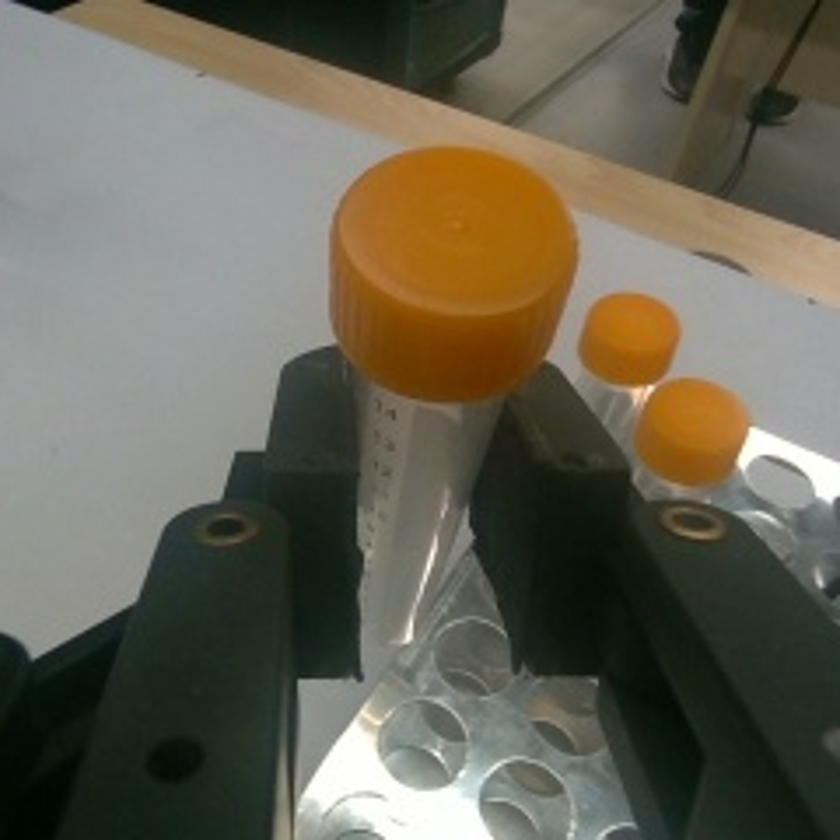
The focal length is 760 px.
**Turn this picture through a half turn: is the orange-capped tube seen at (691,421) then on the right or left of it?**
Left

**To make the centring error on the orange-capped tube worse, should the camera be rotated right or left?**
Left

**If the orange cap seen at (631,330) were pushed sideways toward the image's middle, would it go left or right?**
Left

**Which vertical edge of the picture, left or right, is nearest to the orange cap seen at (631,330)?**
Right

